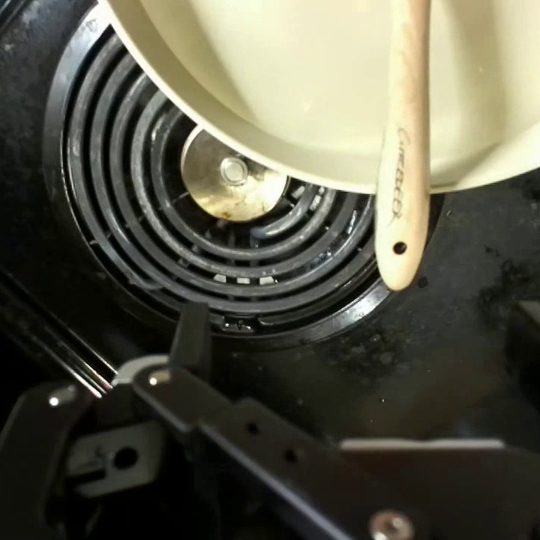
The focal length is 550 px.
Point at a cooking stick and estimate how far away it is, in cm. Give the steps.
Position in the image: (403, 162)
Opposite edges: (383, 144), (428, 145)
Size in pixels = √((428 - 383)² + (145 - 144)²) = 45 px
Real size ≈ 1.8 cm
Depth = focal length · real size / size in pixels = 550 · 1.8 / 45 = 22.0 cm
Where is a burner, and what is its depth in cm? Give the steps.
Position in the image: (211, 231)
Opposite edges: (46, 122), (355, 320)
Size in pixels = √((355 - 46)² + (320 - 122)²) = 367 px
Real size ≈ 21.7 cm
Depth = focal length · real size / size in pixels = 550 · 21.7 / 367 = 32.5 cm
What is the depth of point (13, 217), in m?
0.340
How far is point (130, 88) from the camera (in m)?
0.296
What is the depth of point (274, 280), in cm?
33.5
